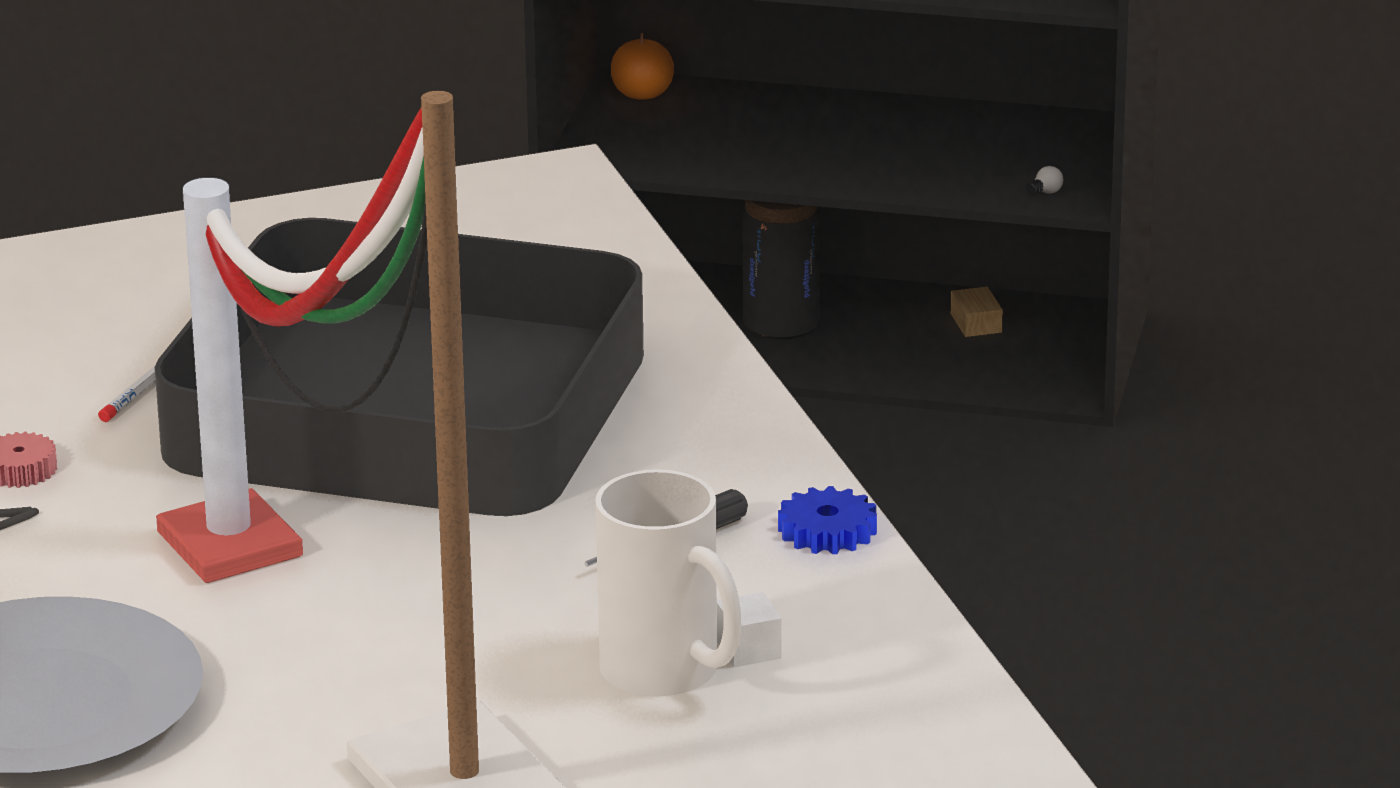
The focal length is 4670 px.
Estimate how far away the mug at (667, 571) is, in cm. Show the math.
Real size ≈ 12.7 cm
Opposite edges: (665, 470), (671, 694)
Size in pixels = √((671 - 665)² + (694 - 470)²) = 224 px
Depth = focal length × real size / size in pixels = 4670 × 12.7 / 224 = 264.8 cm
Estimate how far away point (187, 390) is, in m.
2.844
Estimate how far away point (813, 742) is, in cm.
260.0
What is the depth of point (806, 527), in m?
2.782
